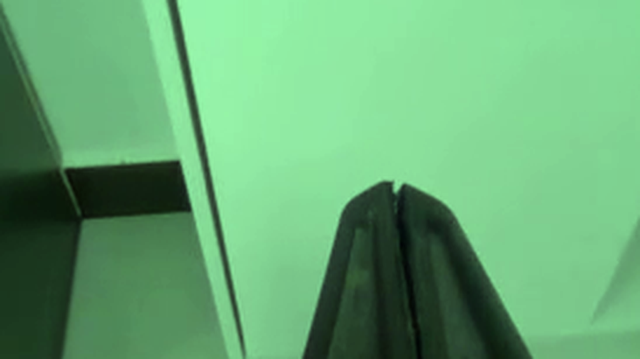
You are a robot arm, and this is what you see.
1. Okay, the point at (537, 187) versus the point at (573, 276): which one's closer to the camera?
the point at (537, 187)
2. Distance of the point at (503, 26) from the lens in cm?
about 34.0 centimetres
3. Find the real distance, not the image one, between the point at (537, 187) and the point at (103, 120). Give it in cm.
about 45.0 centimetres
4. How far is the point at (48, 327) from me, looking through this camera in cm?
about 66.7 centimetres
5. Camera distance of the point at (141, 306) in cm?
about 72.9 centimetres
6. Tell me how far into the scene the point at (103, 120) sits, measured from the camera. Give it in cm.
about 72.8 centimetres
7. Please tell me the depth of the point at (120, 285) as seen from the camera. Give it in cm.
about 74.5 centimetres
